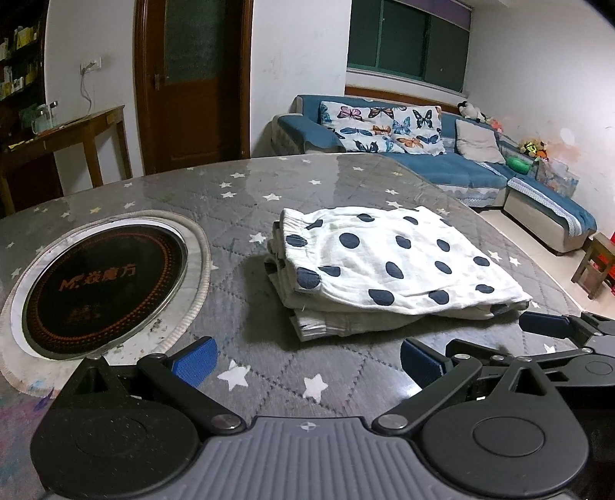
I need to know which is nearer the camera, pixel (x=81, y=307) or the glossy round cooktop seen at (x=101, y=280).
pixel (x=81, y=307)
